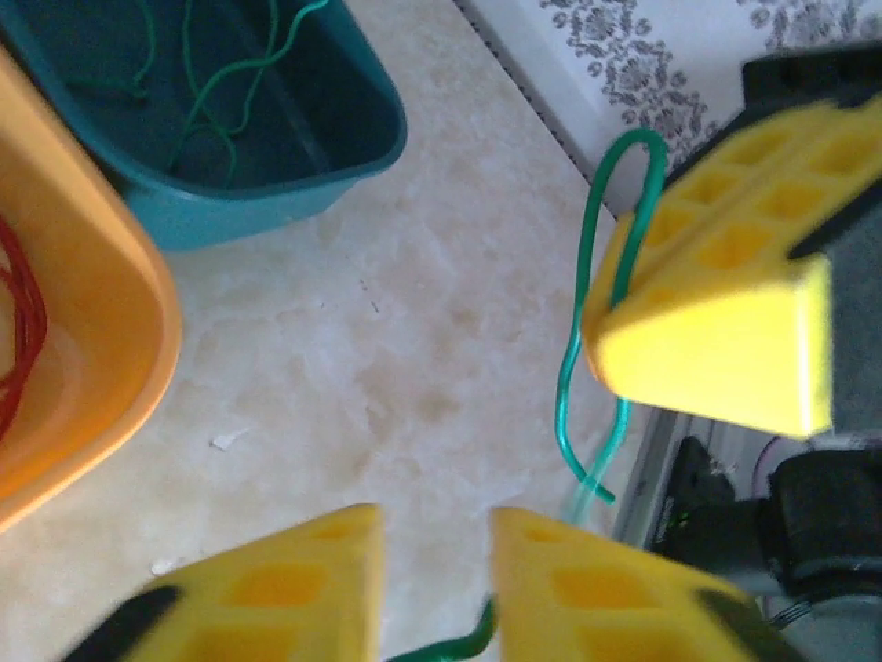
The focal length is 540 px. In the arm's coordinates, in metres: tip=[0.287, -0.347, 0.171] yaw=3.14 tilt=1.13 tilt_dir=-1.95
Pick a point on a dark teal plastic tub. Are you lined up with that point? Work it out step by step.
Dark teal plastic tub: at (325, 130)
Going straight down, the gripper lands at: (178, 598)
Gap right in the image ≈ 0.018 m
Gap up in the image ≈ 0.249 m
Image right, in the arm's axes = (cos(yaw), sin(yaw)) = (cos(3.14), sin(3.14)) = (-1.000, 0.002)
Image up, in the arm's axes = (-sin(yaw), cos(yaw)) = (-0.002, -1.000)
Move = gap right × image right + gap up × image up = 0.018 × (-1.000, 0.002) + 0.249 × (-0.002, -1.000) = (-0.018, -0.249) m
Goal = tip + move = (0.287, -0.347) + (-0.018, -0.249) = (0.269, -0.596) m
Distance to move = √((-0.018)² + (-0.249)²) = 0.250 m
Lined up (within 0.02 m)? 0.250 ≥ 0.02, so no
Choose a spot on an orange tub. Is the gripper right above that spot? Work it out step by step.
Orange tub: at (105, 364)
Going straight down, the gripper lands at: (178, 598)
Gap right in the image ≈ -0.049 m
Gap up in the image ≈ 0.072 m
Image right, in the arm's axes = (cos(yaw), sin(yaw)) = (cos(3.14), sin(3.14)) = (-1.000, 0.002)
Image up, in the arm's axes = (-sin(yaw), cos(yaw)) = (-0.002, -1.000)
Move = gap right × image right + gap up × image up = -0.049 × (-1.000, 0.002) + 0.072 × (-0.002, -1.000) = (0.049, -0.072) m
Goal = tip + move = (0.287, -0.347) + (0.049, -0.072) = (0.336, -0.419) m
Distance to move = √(0.049² + (-0.072)²) = 0.087 m
Lined up (within 0.02 m)? 0.087 ≥ 0.02, so no
